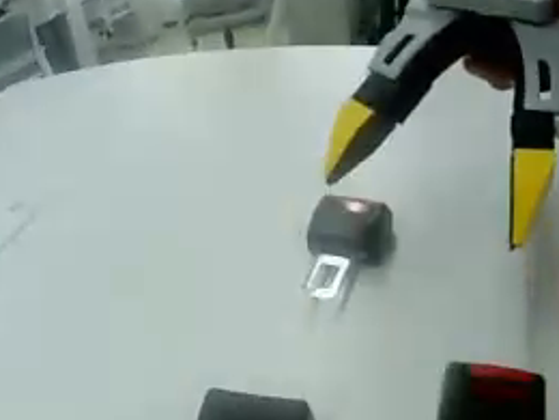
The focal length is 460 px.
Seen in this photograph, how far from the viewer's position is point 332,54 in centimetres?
69.3

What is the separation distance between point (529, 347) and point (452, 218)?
0.409ft

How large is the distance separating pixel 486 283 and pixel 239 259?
166 millimetres

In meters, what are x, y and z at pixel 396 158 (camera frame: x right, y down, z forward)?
(0.105, -0.048, 0.402)

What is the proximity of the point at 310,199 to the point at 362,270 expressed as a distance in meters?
0.09

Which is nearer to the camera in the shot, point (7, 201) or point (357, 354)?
point (357, 354)

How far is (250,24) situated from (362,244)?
10.519 ft

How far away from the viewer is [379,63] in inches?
10.04

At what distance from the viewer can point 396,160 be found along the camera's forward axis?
400 mm

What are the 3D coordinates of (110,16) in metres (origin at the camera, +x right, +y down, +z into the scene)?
(-1.724, -2.022, 4.168)

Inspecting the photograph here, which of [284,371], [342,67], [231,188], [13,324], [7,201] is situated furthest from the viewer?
[342,67]

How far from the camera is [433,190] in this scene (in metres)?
0.35

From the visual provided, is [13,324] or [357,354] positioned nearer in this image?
[357,354]

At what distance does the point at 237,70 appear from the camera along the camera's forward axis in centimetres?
67.9

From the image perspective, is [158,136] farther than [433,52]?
Yes

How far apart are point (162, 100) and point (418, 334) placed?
1.637ft

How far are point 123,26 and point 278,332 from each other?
15.478 feet

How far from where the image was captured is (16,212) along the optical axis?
1.384ft

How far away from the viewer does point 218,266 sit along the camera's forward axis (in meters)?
0.31

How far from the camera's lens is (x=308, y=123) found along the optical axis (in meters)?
0.48

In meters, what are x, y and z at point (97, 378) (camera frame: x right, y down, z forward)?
(-0.109, 0.096, 0.241)

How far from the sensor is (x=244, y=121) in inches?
20.00

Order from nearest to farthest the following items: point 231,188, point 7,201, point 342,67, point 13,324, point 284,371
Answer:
1. point 284,371
2. point 13,324
3. point 231,188
4. point 7,201
5. point 342,67
